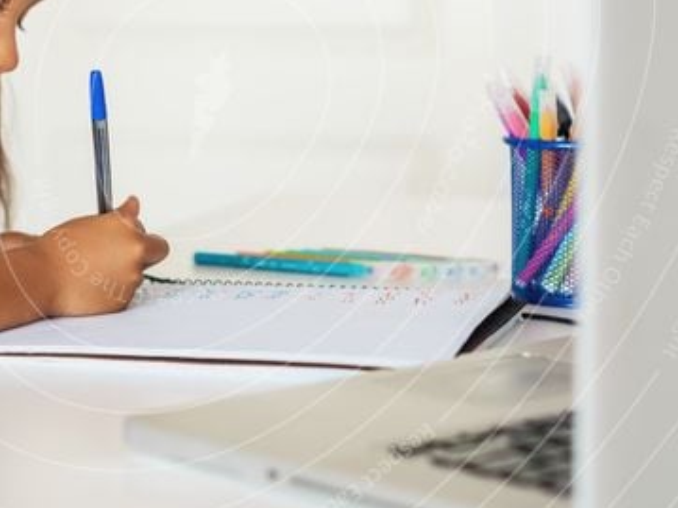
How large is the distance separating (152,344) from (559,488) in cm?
34

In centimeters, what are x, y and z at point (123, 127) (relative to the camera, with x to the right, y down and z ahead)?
(-42, -25, 315)

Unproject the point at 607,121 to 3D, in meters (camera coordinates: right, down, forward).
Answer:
(0.07, -0.03, 0.42)

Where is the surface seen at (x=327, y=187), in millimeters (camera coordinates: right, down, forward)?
(-21, -124, 3047)

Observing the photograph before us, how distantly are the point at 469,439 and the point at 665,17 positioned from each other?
0.58ft

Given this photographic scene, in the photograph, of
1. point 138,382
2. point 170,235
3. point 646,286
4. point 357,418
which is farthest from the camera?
point 170,235

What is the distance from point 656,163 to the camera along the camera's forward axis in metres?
0.44

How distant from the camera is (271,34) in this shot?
3.16 meters

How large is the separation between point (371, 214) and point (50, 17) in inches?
69.3

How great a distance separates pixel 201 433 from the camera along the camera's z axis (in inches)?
22.7

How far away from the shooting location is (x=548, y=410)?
1.95 ft

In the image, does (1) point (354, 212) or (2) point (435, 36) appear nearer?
(1) point (354, 212)

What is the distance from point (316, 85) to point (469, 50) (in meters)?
0.36

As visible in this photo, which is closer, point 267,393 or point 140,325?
point 267,393

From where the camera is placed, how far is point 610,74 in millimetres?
422

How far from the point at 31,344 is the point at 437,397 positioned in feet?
0.82

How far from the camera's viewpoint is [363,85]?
10.4 ft

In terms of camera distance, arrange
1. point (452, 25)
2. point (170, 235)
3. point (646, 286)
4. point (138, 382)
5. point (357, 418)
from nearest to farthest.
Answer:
point (646, 286) < point (357, 418) < point (138, 382) < point (170, 235) < point (452, 25)

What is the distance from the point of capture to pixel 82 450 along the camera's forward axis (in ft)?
1.96

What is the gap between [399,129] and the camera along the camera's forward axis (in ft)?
10.2

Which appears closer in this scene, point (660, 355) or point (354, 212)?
point (660, 355)

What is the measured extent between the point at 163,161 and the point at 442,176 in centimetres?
56

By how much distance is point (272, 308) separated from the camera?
2.94 ft
